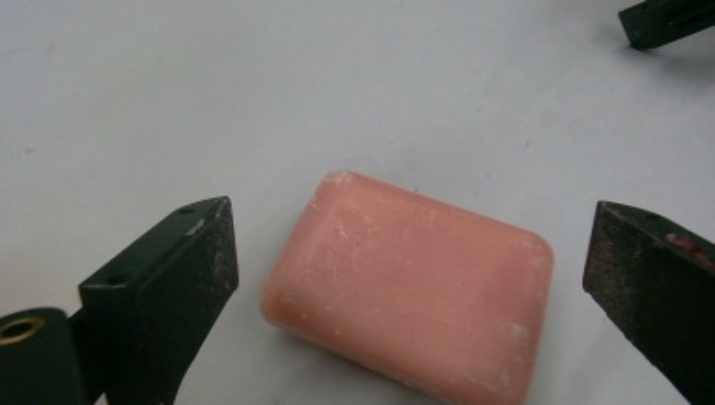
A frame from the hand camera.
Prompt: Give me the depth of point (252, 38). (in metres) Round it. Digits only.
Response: 0.21

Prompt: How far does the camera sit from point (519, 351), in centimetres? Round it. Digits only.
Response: 10

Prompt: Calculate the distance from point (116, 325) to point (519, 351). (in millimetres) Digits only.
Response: 88

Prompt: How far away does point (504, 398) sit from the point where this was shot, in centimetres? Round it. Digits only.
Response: 10

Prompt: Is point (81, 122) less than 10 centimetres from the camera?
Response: no

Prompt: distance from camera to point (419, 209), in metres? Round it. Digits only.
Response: 0.12

